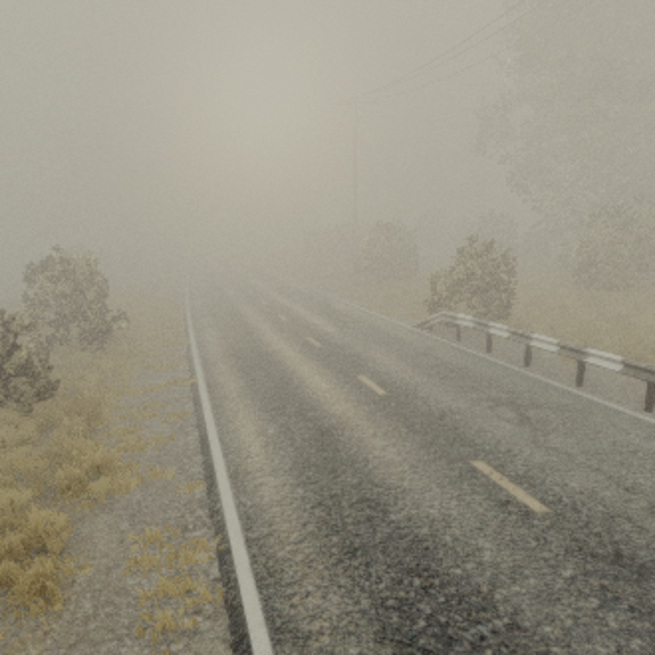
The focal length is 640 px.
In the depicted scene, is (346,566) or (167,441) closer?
(346,566)

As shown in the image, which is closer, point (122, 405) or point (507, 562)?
point (507, 562)

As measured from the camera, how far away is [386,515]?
779cm

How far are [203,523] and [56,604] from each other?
234 cm

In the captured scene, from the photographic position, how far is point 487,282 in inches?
822

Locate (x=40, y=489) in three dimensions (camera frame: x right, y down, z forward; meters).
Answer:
(-4.54, 2.55, 9.23)

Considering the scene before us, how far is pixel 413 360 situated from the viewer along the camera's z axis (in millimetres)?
16673

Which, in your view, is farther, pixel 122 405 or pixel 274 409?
pixel 122 405

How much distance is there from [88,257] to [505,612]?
19383 millimetres

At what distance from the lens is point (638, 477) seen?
8.85m

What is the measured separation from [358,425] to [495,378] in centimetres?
450

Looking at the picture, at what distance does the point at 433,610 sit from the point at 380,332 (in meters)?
15.6

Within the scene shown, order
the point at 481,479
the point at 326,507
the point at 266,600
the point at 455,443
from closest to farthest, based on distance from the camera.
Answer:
the point at 266,600
the point at 326,507
the point at 481,479
the point at 455,443

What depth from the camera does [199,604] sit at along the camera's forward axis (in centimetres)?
620

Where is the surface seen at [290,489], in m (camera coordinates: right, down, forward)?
(-0.53, 2.30, 8.74)

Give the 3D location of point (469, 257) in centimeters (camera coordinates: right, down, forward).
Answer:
(417, -193, 2120)

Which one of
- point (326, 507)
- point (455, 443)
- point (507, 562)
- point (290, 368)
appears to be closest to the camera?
point (507, 562)

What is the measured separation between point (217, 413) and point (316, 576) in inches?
268

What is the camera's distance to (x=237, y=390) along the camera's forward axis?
47.9 ft
